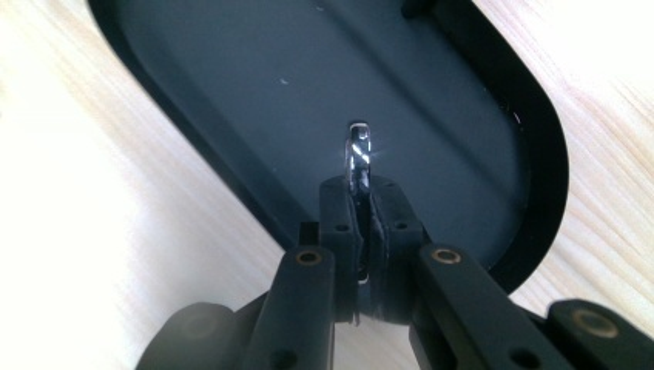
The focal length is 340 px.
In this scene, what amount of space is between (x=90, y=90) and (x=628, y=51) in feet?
1.049

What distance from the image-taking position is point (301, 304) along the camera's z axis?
0.191 feet

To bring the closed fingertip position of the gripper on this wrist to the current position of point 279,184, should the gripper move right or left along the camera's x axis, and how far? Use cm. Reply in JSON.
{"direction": "left", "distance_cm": 3.6}

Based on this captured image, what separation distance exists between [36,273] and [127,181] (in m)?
0.074

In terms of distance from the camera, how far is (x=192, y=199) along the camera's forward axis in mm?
195

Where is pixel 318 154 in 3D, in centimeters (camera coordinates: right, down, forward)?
(-0.5, -1.7, 19.7)

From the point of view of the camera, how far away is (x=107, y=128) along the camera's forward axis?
0.635 ft

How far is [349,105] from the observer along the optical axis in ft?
0.649

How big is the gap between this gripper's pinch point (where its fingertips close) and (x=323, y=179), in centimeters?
8.6

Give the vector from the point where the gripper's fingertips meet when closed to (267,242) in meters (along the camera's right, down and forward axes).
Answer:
(-0.043, 0.028, 0.084)

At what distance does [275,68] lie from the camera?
197 millimetres

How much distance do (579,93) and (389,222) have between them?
0.193 m

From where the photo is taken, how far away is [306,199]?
0.197m

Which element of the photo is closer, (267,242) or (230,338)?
(230,338)

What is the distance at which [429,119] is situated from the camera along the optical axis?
0.653 ft

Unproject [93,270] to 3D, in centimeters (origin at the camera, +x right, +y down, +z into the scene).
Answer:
(-13.5, 5.0, 19.2)

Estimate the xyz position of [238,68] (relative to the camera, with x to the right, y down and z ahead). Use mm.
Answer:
(-52, -68, 196)

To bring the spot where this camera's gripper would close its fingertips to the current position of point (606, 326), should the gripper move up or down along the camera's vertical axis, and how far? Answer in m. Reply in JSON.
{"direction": "down", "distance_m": 0.016}

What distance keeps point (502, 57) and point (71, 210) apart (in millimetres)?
258

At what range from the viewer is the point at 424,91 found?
199 millimetres

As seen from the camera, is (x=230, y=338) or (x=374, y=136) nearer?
(x=230, y=338)

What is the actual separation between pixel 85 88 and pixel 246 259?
0.137 m

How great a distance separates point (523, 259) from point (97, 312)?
0.799 feet

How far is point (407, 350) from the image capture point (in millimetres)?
199

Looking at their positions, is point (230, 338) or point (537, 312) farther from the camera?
point (537, 312)
